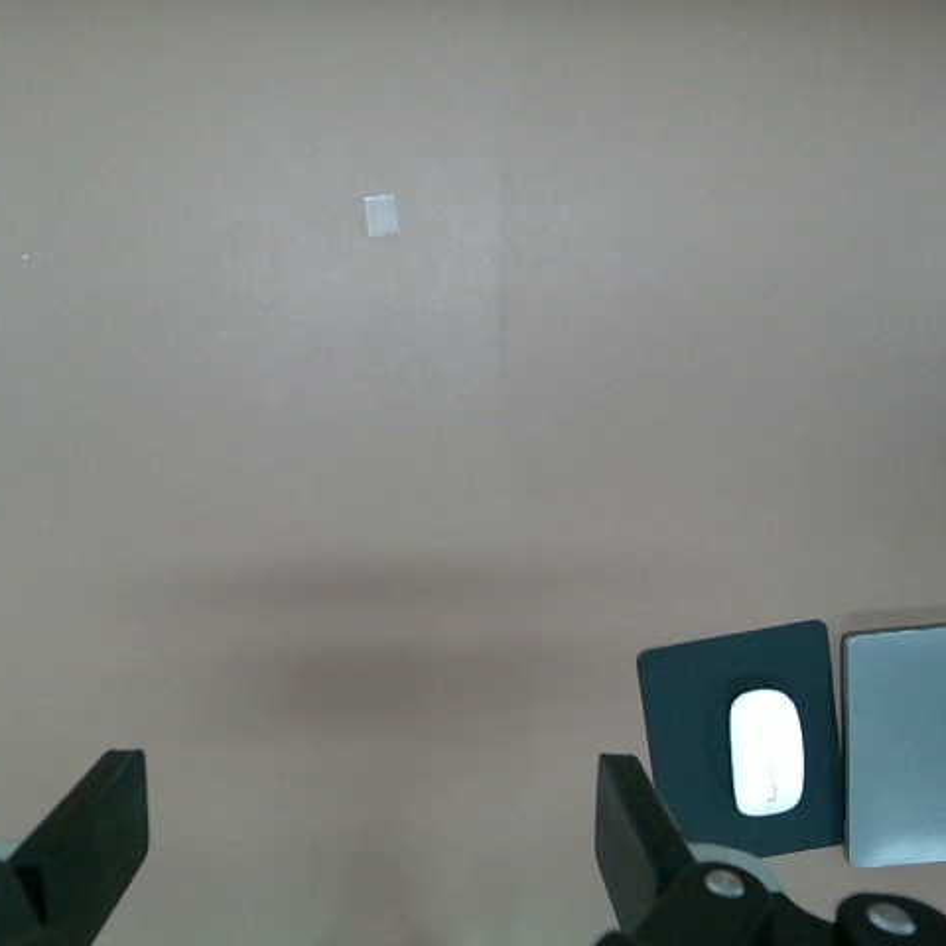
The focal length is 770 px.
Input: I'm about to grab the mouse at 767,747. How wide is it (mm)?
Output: about 59 millimetres
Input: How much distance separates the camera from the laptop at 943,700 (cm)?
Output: about 63.7 centimetres
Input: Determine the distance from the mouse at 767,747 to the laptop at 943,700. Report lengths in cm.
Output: about 15.6 centimetres
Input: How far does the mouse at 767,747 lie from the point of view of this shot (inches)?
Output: about 24.8 inches
